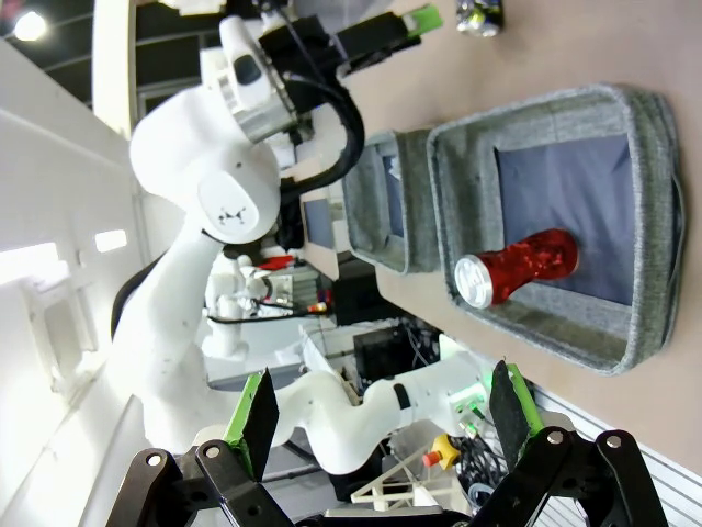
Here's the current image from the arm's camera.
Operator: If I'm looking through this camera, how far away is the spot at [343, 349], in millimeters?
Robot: About 2981 mm
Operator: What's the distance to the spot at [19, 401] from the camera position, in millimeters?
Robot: About 1546 mm
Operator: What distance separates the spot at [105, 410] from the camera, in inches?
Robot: About 105.0 in
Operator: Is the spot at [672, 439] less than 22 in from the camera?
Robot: Yes
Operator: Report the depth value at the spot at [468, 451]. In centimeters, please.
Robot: About 90.8 cm
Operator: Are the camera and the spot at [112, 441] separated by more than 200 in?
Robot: No
